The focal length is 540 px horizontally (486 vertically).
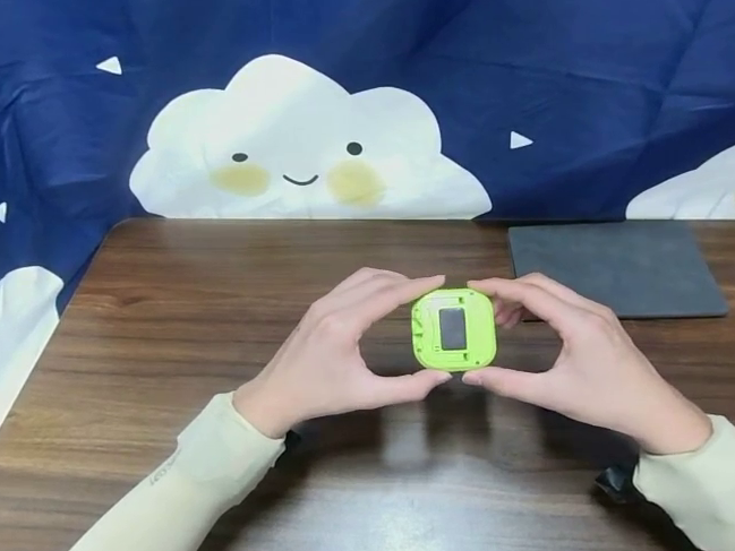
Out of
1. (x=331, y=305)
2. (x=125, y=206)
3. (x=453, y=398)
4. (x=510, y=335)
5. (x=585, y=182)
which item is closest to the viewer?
(x=331, y=305)

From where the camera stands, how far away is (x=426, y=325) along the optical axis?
40.5 cm

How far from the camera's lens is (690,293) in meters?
0.577

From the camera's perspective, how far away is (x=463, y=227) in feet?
2.377

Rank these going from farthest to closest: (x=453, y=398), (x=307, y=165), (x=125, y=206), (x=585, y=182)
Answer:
(x=125, y=206)
(x=307, y=165)
(x=585, y=182)
(x=453, y=398)

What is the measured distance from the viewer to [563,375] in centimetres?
36.7

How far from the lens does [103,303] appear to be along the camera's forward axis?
693 millimetres

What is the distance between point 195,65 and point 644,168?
1.603 ft

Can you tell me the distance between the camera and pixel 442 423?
1.738ft

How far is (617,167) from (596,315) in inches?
11.09

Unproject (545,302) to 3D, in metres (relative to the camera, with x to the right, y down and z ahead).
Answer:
(0.127, 0.022, 0.381)

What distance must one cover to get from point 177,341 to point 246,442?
28.2cm

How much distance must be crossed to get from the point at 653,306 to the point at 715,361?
8.4 cm

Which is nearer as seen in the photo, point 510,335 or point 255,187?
point 510,335

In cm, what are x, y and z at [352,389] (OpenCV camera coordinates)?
(-1.0, 9.1, 38.5)

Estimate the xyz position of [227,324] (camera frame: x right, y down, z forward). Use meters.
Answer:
(-0.164, 0.064, 0.639)

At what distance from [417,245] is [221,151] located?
0.276 metres

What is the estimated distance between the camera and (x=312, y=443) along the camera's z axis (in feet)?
1.764

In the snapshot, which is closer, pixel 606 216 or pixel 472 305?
pixel 472 305

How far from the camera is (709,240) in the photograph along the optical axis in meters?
0.651

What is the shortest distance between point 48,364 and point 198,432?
346 mm

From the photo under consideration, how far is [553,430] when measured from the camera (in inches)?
20.27

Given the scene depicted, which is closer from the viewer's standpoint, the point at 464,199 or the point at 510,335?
the point at 510,335
